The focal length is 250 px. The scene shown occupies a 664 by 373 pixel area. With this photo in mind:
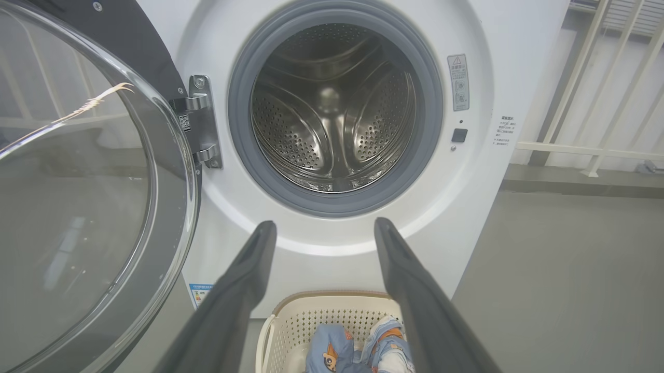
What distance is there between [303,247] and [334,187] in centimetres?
13.2

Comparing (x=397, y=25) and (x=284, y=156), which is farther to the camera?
(x=284, y=156)

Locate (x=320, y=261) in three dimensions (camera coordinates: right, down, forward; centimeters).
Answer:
(-2.3, 12.2, 50.6)

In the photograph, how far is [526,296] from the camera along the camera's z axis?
71.9 cm

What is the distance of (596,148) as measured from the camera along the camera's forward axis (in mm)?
1368

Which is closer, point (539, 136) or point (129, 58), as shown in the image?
point (129, 58)

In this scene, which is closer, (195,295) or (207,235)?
(207,235)

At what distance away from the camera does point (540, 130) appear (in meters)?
1.396

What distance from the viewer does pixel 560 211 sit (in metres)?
1.182

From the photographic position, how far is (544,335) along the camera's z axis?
1.993 ft

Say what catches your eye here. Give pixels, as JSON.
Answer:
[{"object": "washing machine door", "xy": [78, 206]}]

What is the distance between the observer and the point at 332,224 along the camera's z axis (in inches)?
19.27

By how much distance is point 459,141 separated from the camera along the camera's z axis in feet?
1.389

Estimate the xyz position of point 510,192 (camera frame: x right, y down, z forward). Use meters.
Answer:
(0.951, -0.042, 1.348)

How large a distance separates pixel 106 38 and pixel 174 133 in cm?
10.4

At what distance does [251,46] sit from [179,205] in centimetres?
23.5

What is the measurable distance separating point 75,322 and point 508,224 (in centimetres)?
129.1

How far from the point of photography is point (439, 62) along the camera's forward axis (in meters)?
0.366
